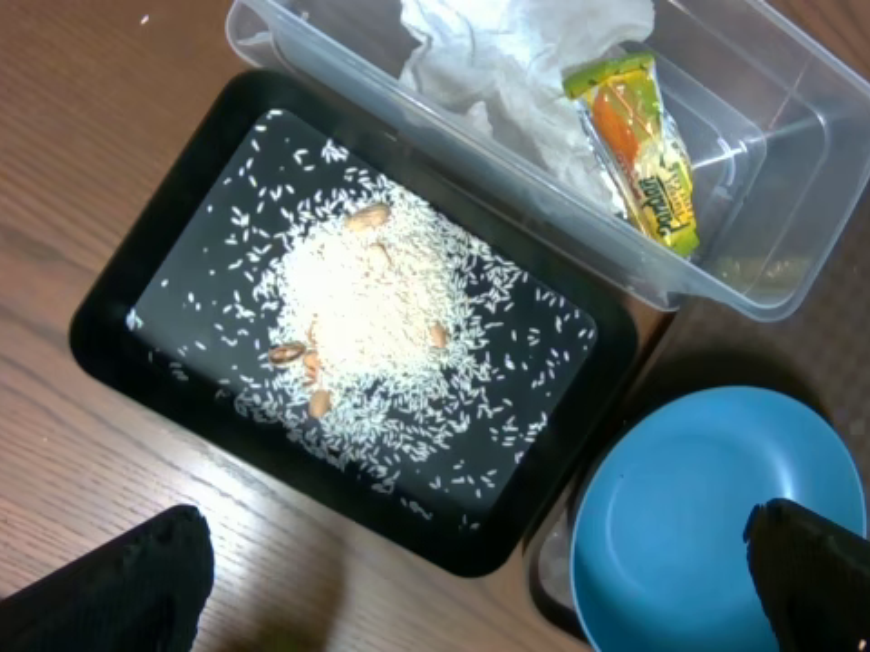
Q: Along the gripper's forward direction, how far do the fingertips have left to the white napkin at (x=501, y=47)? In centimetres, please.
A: 30 cm.
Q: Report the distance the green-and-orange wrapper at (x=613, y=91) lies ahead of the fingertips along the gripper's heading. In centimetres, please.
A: 28 cm.
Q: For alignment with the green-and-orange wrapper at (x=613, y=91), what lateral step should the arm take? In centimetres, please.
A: Right: 8 cm.
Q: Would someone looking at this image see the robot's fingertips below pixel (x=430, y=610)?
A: No.
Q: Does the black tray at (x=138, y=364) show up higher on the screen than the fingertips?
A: Yes.
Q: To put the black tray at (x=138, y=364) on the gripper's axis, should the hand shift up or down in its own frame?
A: Down.
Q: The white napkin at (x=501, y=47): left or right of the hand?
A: Right.
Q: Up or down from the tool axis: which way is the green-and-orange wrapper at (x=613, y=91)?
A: Up.
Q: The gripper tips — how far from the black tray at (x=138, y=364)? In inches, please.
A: 12 in.
